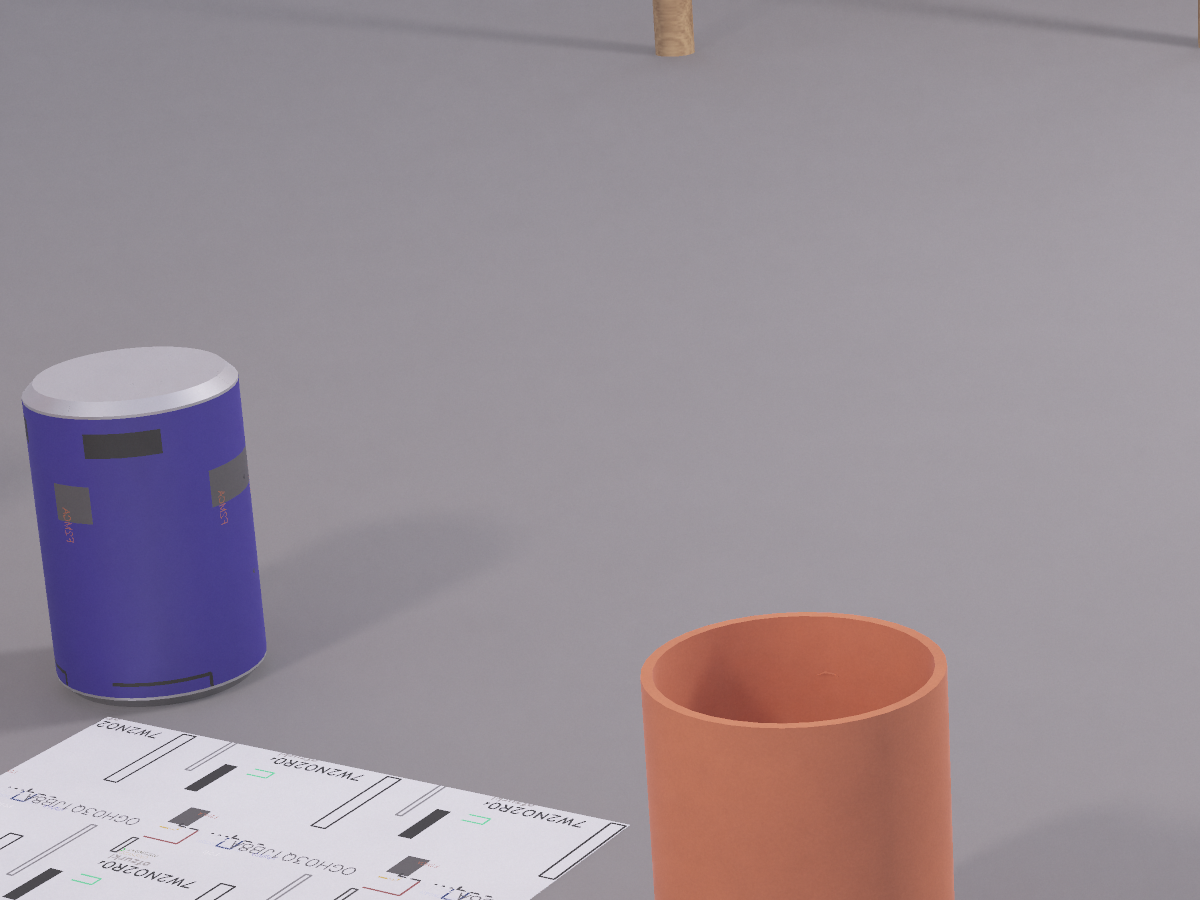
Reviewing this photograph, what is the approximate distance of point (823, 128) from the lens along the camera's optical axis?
6.153 ft

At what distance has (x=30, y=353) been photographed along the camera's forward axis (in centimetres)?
149.1

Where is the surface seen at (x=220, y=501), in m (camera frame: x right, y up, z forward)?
(-0.129, -0.018, 1.031)

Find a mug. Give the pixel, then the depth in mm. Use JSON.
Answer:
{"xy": [799, 779], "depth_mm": 734}

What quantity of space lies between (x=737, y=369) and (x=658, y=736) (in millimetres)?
643

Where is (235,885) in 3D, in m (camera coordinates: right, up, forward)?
(-0.109, -0.130, 0.902)

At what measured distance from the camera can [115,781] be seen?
3.222 feet

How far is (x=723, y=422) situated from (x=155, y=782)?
0.404m

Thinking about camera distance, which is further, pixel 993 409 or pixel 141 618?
pixel 993 409

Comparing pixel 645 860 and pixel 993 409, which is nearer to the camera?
pixel 645 860

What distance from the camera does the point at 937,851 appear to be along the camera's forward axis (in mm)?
760

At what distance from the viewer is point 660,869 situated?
2.527 feet

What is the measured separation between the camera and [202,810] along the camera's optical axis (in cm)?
95.6

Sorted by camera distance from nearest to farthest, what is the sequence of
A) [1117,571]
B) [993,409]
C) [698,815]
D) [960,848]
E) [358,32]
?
[698,815]
[960,848]
[1117,571]
[993,409]
[358,32]

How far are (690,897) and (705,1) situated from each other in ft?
5.443

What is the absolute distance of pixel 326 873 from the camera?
2.973ft

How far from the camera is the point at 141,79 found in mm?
2186

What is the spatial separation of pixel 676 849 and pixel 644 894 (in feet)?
0.410
